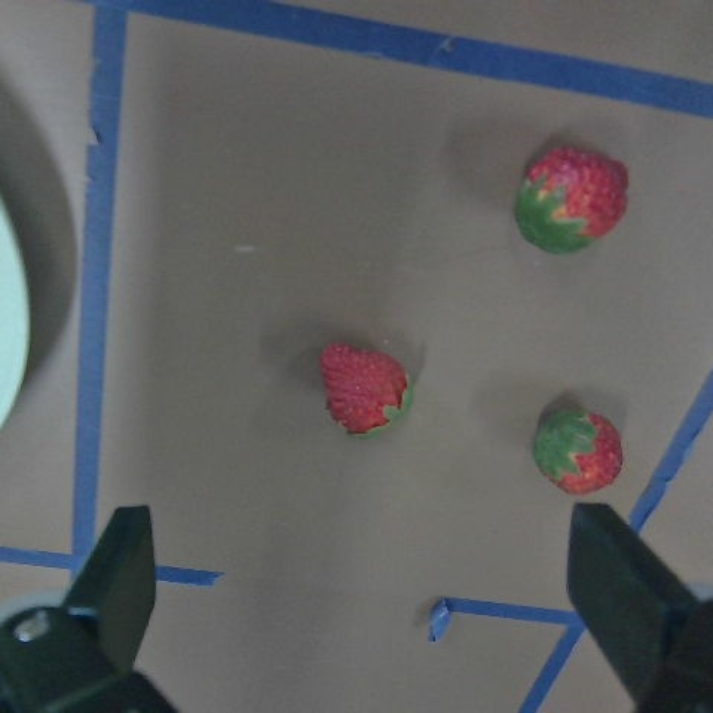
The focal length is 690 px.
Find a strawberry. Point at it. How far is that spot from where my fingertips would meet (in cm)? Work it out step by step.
Where the fingertips would meet: at (358, 523), depth ≈ 15.9 cm
Strawberry: at (572, 193), depth ≈ 20.2 cm
Forward = object depth - fingertip depth = 20.2 - 15.9 = 4.3 cm
Right of the fingertips ≈ 6.6 cm
Down from the fingertips ≈ -8.6 cm
Straight-line distance = sqrt(forward^2 + right^2 + down^2) = sqrt(4.3^2 + 6.6^2 + (-8.6)^2) = 11.7 cm
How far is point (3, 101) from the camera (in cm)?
21.4
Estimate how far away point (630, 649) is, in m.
0.12
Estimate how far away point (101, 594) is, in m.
0.11
